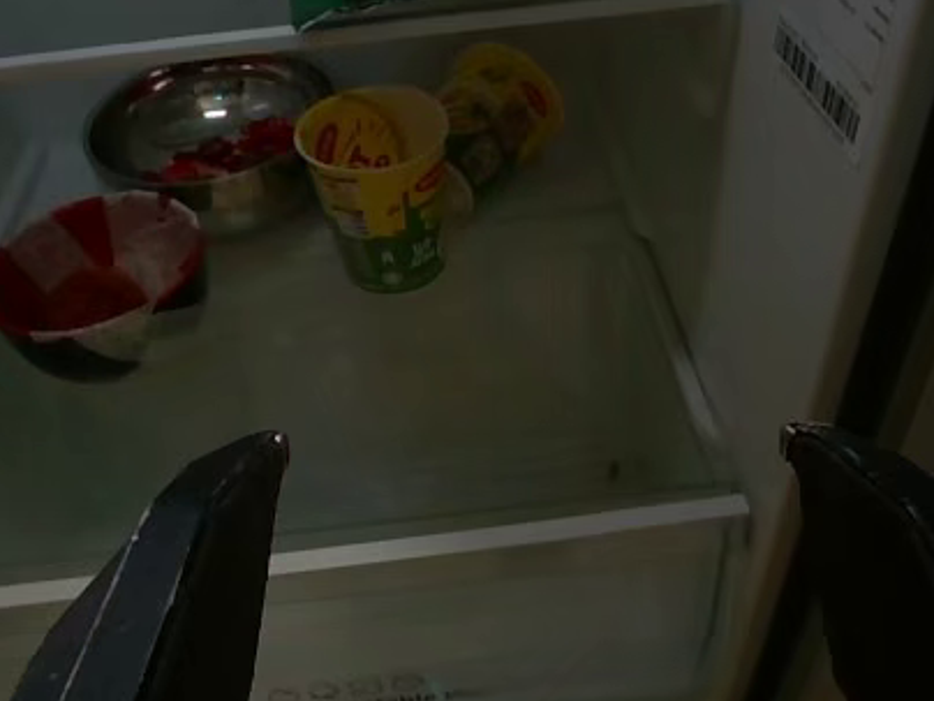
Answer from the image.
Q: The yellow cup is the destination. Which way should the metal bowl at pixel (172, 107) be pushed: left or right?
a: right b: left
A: a
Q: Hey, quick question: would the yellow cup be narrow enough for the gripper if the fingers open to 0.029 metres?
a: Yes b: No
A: b
